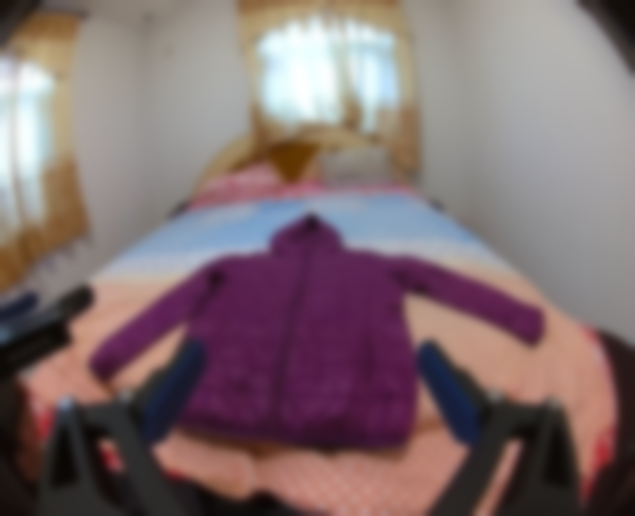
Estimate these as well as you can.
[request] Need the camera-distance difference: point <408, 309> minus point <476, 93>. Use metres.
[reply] About -0.952 m
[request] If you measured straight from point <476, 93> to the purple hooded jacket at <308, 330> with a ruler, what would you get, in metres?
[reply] About 2.238 m
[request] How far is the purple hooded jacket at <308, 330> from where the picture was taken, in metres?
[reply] About 0.434 m
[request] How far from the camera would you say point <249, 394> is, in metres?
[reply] About 0.326 m
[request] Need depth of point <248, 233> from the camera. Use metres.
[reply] About 1.006 m
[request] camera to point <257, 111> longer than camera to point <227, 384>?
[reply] Yes
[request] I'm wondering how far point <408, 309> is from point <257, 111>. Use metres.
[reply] About 1.955 m
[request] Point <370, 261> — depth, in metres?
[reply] About 0.677 m
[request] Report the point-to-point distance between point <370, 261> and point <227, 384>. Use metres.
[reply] About 0.477 m
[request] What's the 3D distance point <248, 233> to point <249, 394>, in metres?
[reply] About 0.765 m
